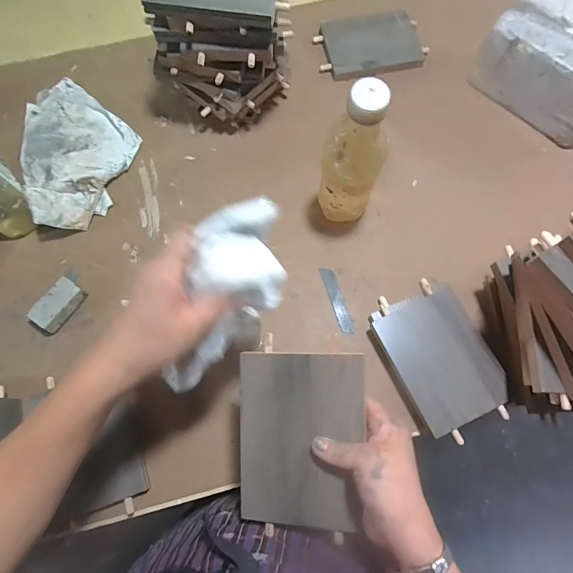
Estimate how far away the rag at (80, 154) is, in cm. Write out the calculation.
Edges: (67, 77), (67, 230)
Real span ≈ 22.6 cm
Span in pixels = 230 - 77 = 153 px
Focal length ≈ 370 px
Depth = focal length · real span / span in pixels = 370 · 22.6 / 153 = 54.7 cm
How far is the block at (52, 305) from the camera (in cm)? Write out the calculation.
Edges: (76, 284), (35, 328)
Real span ≈ 8.0 cm
Span in pixels = √((76 - 35)² + (328 - 284)²) = 60 px
Depth = focal length · real span / span in pixels = 370 · 8.0 / 60 = 49.3 cm
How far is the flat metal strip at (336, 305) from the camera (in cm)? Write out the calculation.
Edges: (324, 268), (349, 334)
Real span ≈ 9.7 cm
Span in pixels = √((349 - 324)² + (334 - 268)²) = 71 px
Depth = focal length · real span / span in pixels = 370 · 9.7 / 71 = 50.5 cm
